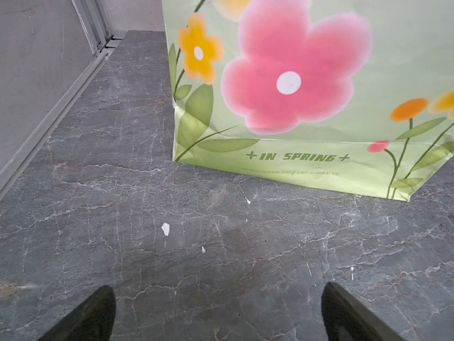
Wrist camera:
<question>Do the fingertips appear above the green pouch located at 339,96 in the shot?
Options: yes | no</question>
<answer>no</answer>
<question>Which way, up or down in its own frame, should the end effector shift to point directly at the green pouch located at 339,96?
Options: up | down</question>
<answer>up</answer>
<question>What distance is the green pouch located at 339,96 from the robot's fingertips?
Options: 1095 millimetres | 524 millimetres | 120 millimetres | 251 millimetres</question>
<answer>120 millimetres</answer>
